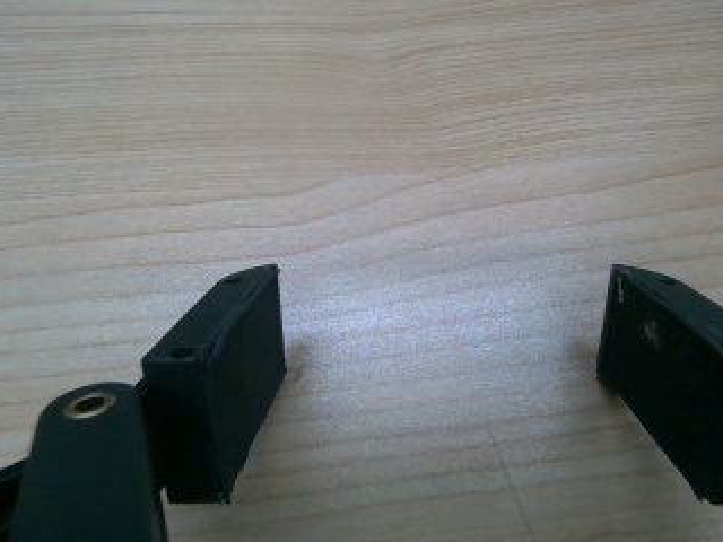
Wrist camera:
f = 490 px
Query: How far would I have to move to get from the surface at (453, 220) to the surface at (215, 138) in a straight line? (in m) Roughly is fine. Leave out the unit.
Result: 0.07
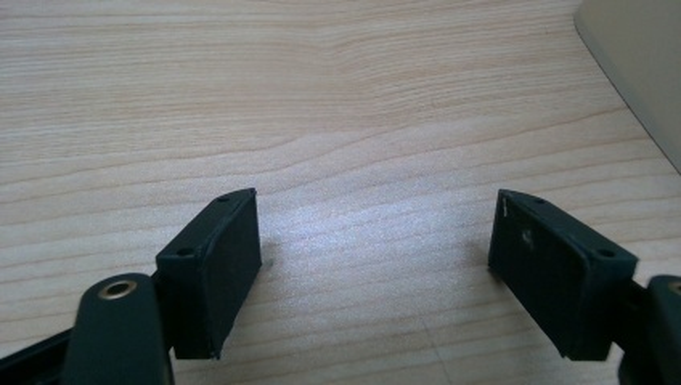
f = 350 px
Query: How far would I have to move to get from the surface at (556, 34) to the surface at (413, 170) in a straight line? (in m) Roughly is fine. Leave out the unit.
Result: 0.10
